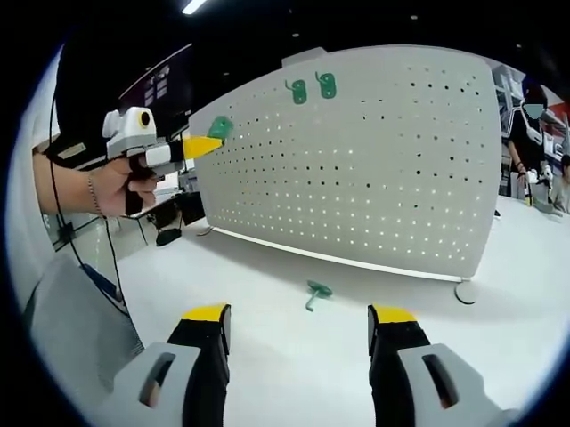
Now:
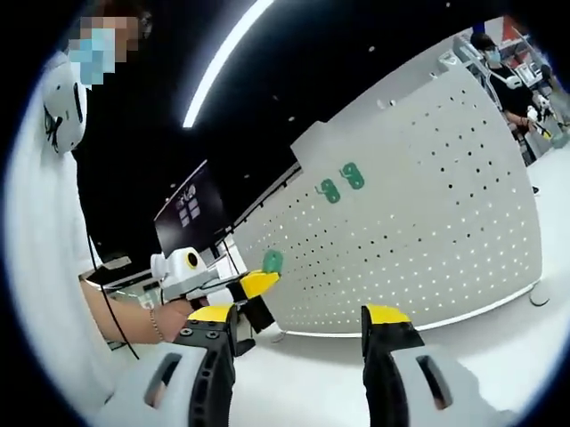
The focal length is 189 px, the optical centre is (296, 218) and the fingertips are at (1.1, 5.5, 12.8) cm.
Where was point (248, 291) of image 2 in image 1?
[188, 151]
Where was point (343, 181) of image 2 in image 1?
[315, 85]
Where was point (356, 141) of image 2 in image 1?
[345, 60]
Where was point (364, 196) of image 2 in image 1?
[331, 109]
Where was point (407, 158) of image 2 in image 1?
[388, 100]
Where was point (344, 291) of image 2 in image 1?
[279, 206]
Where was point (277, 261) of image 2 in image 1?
[225, 128]
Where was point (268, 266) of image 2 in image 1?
[214, 129]
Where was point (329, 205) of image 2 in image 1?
[293, 105]
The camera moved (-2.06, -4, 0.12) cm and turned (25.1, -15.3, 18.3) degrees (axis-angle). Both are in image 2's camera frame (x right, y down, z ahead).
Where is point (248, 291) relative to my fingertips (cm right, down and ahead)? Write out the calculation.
In image 1: (188, 151)
Lens distortion: too large to triangulate
Depth ≈ 21.7 cm
Right of the camera ≈ -5.9 cm
Down from the camera ≈ 9.1 cm
Offset = (right, down, depth) − fingertips = (-5.9, 9.1, 21.7) − (1.1, 5.5, 12.8) = (-7.0, 3.6, 8.9) cm
If I closed now, would that point be between the fingertips? no
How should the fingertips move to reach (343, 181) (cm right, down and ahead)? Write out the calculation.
In image 1: (315, 85)
Lens distortion: too large to triangulate
Depth ≈ 30.5 cm
Right of the camera ≈ 7.9 cm
Down from the camera ≈ -6.2 cm
Offset = (right, down, depth) − fingertips = (7.9, -6.2, 30.5) − (1.1, 5.5, 12.8) = (6.8, -11.7, 17.7) cm
If I closed now, would that point be between the fingertips? no
